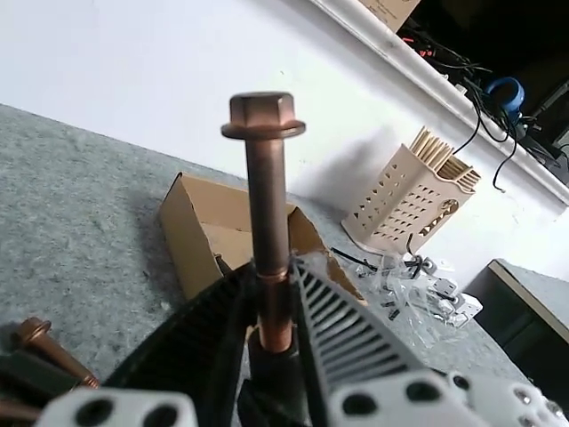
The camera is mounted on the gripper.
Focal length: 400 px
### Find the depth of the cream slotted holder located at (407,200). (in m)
Somewhere near 0.588 m.

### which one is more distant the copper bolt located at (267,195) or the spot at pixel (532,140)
Looks like the spot at pixel (532,140).

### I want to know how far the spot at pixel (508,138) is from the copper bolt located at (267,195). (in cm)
I get 82.6 cm.

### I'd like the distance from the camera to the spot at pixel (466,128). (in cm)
It's roughly 72.9 cm from the lens.

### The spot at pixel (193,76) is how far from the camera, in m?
About 0.450 m.

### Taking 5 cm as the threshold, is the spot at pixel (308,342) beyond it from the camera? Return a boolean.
true

